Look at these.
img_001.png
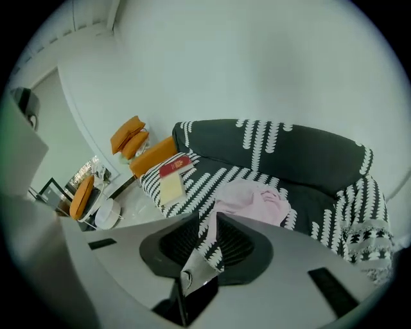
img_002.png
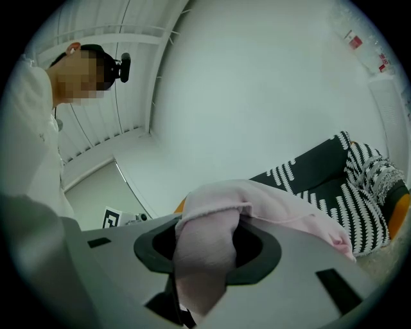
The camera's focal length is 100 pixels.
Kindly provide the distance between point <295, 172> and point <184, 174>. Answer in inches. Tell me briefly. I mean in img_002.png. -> As the crow flies, point <295, 172> to point <184, 174> is 76.8 in.
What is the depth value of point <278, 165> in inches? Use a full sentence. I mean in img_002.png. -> From where the picture was taken, point <278, 165> is about 32.9 in away.
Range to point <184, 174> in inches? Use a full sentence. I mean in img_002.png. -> The distance from the camera to point <184, 174> comes out to 84.3 in.
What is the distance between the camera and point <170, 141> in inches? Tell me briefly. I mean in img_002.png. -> The camera is separated from point <170, 141> by 75.2 in.
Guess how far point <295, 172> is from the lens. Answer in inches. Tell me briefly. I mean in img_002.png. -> The range from the camera to point <295, 172> is 27.2 in.
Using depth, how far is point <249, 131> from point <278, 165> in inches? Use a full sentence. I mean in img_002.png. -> Point <278, 165> lies at a distance from point <249, 131> of about 17.8 in.
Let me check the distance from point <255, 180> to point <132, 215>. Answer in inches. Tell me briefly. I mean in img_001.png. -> The distance of point <255, 180> from point <132, 215> is about 58.2 in.
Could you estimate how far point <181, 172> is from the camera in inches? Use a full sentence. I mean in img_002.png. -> Seen from the camera, point <181, 172> lies at a depth of 84.3 in.
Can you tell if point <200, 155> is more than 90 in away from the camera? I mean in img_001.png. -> no
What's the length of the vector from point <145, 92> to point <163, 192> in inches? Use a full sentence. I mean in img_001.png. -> Point <163, 192> lies at a distance from point <145, 92> of about 54.2 in.
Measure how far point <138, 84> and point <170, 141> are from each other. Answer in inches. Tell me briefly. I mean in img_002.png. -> From point <138, 84> to point <170, 141> it is 49.0 in.
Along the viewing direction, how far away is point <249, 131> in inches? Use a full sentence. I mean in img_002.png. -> From where the picture was taken, point <249, 131> is about 35.1 in away.
